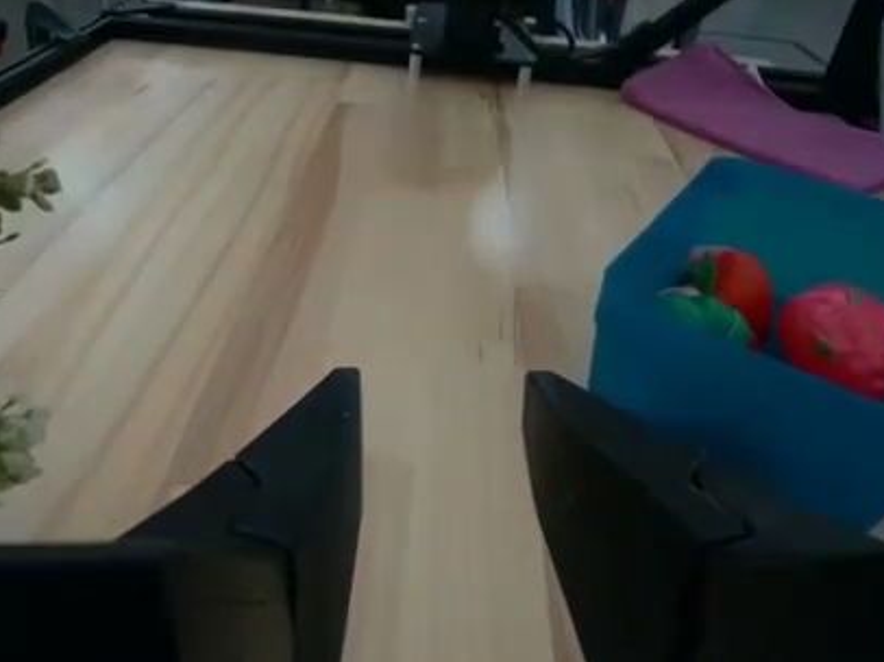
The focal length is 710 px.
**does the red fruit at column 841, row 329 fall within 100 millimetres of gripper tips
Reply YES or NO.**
NO

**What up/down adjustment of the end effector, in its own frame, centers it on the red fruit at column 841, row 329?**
down: 46 millimetres

